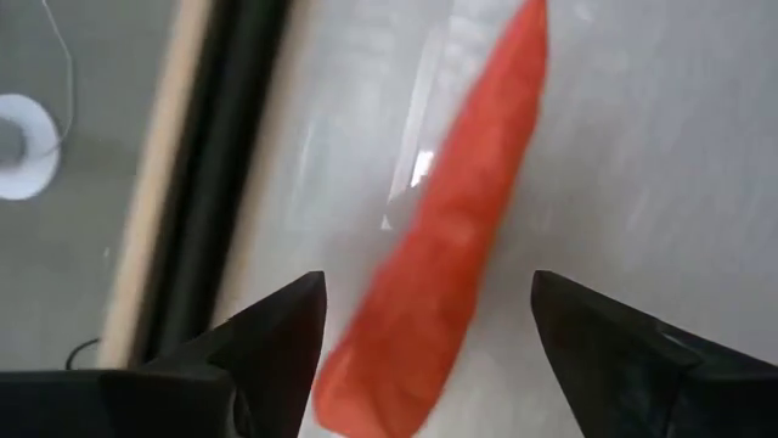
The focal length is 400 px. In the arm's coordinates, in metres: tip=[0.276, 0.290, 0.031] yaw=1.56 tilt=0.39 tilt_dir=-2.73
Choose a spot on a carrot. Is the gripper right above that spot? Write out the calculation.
Carrot: pixel (450, 231)
Going straight down, the gripper lands at: (429, 289)
Gap right in the picture: about 0.006 m
Gap up in the picture: about 0.017 m
Picture right, in the arm's axes = (cos(yaw), sin(yaw)) = (cos(1.56), sin(1.56)) = (0.011, 1.000)
Picture up, in the arm's axes = (-sin(yaw), cos(yaw)) = (-1.000, 0.011)
Move = gap right * picture right + gap up * picture up = 0.006 * (0.011, 1.000) + 0.017 * (-1.000, 0.011) = (-0.017, 0.006) m
Target = tip + move = (0.276, 0.290) + (-0.017, 0.006) = (0.259, 0.296) m
Length of the move = sqrt((-0.017)^2 + 0.006^2) = 0.018 m
Lined up (within 0.02 m)? 0.018 < 0.02, so yes
